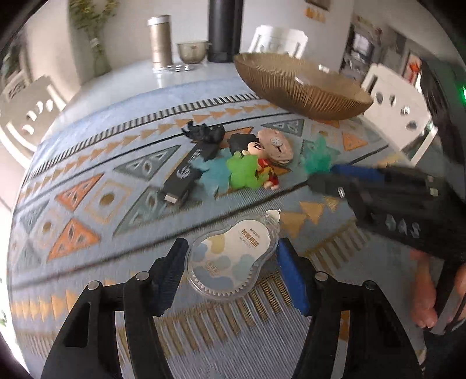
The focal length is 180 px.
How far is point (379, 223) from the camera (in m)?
0.068
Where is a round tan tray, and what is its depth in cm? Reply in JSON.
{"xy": [293, 84], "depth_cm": 17.6}
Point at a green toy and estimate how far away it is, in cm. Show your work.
Pixel: (243, 166)
Edges: (247, 155), (247, 187)
Apparent size = 187 - 155 = 32 px
Physical size ~ 2.5 cm
Distance from the camera = focal length * physical size / apparent size = 180 * 2.5 / 32 = 14.1 cm
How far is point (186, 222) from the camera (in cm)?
14.3
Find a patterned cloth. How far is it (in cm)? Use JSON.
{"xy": [91, 217], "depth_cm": 13.6}
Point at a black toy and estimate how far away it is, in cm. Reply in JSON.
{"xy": [199, 133], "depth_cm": 18.6}
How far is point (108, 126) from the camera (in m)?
0.229
